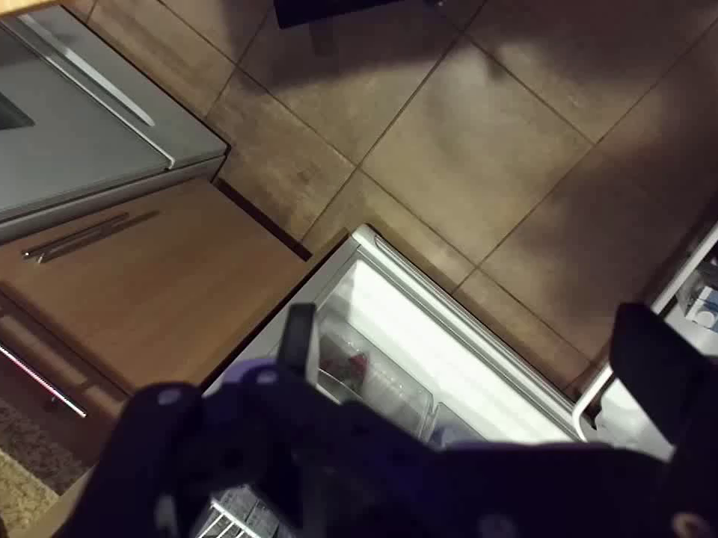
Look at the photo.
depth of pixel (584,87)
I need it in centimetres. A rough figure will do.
I'd say 105 centimetres.

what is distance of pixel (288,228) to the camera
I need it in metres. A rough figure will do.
Maybe 1.30 metres.

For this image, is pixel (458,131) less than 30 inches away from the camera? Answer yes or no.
no

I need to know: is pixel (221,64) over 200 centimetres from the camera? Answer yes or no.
no

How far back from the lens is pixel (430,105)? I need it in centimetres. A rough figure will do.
Its depth is about 113 centimetres.

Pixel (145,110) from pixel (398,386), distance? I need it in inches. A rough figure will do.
Best guess: 31 inches.

